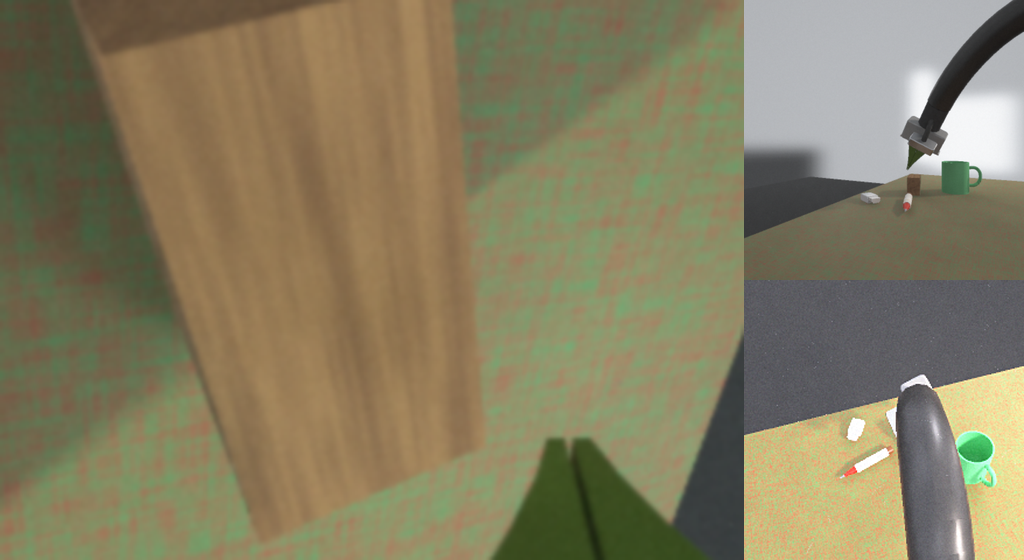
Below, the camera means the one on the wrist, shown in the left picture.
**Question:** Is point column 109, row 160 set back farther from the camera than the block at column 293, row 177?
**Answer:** yep

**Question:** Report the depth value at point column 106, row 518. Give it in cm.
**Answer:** 18.4 cm

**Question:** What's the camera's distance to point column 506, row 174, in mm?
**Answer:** 174 mm

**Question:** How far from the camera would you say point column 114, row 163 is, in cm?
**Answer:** 14.5 cm

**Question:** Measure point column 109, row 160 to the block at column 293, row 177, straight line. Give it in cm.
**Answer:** 5.5 cm

